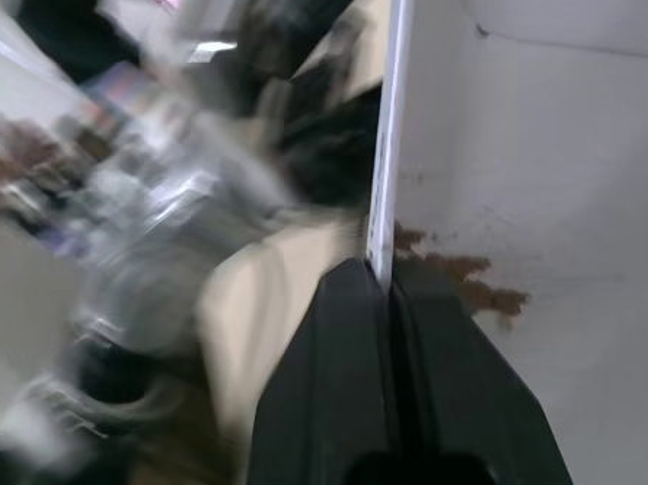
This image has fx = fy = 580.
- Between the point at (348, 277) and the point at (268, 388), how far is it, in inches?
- 1 inch.
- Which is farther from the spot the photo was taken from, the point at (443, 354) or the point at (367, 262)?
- The point at (367, 262).
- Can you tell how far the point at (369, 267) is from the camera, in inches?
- 4 inches.
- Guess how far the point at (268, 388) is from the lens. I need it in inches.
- 3 inches.
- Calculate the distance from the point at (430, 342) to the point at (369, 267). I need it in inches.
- 1 inch.
